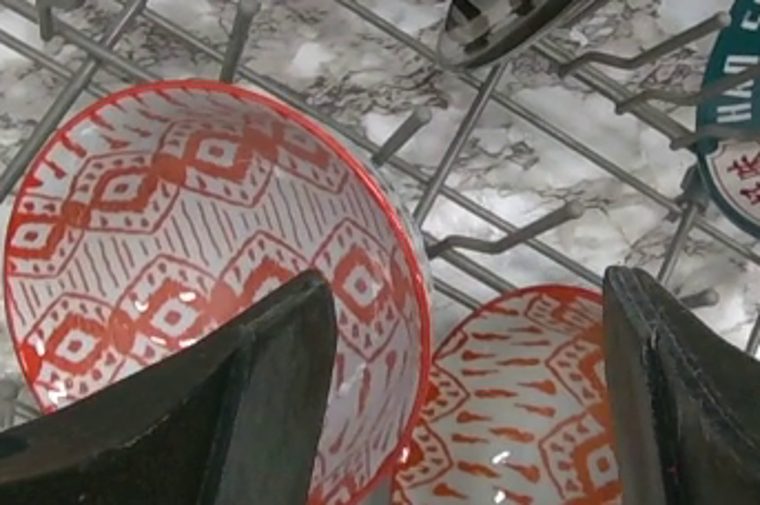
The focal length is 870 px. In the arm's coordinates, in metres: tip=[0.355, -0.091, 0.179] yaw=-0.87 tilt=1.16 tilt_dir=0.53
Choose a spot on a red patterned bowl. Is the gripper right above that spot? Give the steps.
Red patterned bowl: pixel (182, 196)
Spot straight below the gripper: (307, 344)
Error right in the image ≈ -0.045 m
Error up in the image ≈ 0.038 m
Image right, in the arm's axes = (cos(yaw), sin(yaw)) = (cos(-0.87), sin(-0.87)) = (0.645, -0.764)
Image up, in the arm's axes = (-sin(yaw), cos(yaw)) = (0.764, 0.645)
Move = error right × image right + error up × image up = -0.045 × (0.645, -0.764) + 0.038 × (0.764, 0.645) = (0.000, 0.059) m
New position = tip + move = (0.355, -0.091) + (0.000, 0.059) = (0.355, -0.032) m
Distance to move = √(0.000² + 0.059²) = 0.059 m
Lined up (within 0.02 m)? 0.059 ≥ 0.02, so no
